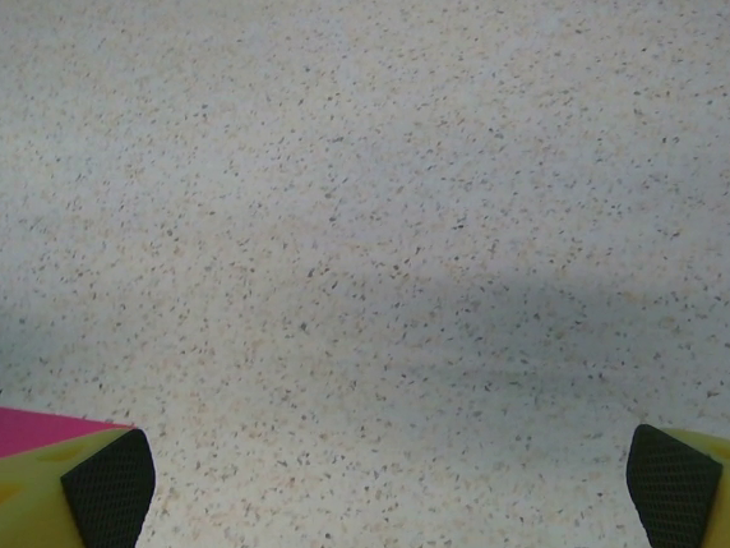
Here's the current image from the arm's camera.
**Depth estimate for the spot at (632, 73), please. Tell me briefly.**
Approximately 30.9 cm.

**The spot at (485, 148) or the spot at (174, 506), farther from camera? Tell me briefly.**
The spot at (485, 148), by depth.

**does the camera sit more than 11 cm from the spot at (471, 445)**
Yes

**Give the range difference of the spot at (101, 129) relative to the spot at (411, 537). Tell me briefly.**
15.3 cm, approximately.

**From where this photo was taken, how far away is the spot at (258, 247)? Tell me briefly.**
Roughly 29.6 cm.

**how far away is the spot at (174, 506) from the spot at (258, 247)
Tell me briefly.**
My estimate is 14.0 cm.

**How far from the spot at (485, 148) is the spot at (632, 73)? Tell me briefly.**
Roughly 11.1 cm.

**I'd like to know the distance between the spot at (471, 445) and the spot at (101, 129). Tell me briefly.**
Around 33.3 cm, point to point.

